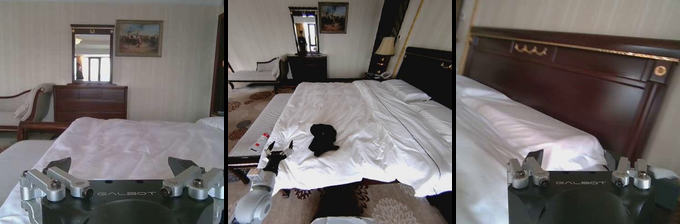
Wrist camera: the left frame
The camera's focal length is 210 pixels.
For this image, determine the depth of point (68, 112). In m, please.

3.34

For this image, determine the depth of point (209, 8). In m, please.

3.64

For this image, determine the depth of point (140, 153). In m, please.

0.98

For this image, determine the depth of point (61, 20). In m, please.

3.59

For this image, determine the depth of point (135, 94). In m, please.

3.81

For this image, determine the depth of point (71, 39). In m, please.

3.64

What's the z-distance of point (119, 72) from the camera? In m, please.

3.74

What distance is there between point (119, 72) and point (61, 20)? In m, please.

1.31

